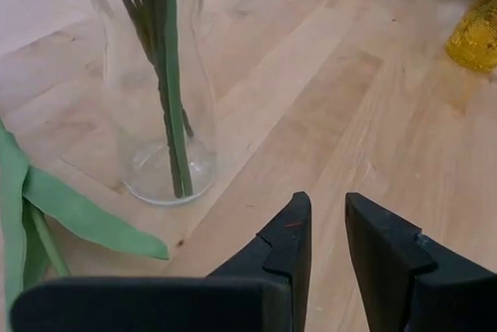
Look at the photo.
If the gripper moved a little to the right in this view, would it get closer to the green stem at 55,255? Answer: No.
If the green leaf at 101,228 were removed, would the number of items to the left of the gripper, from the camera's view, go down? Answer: Yes.
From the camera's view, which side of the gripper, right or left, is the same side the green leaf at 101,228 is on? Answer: Left.
